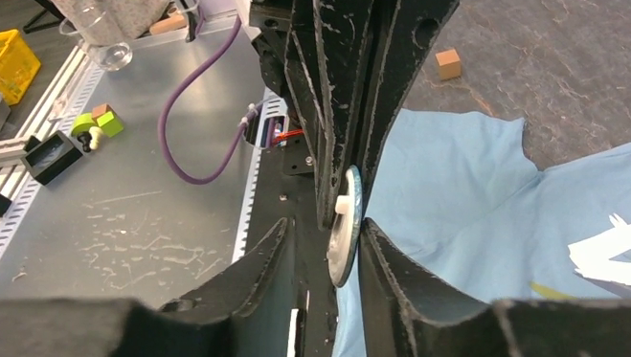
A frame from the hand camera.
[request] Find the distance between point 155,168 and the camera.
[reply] ~569 mm
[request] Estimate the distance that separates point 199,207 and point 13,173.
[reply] ~366 mm
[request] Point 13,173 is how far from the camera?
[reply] ~656 mm
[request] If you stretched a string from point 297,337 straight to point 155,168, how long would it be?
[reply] ~319 mm
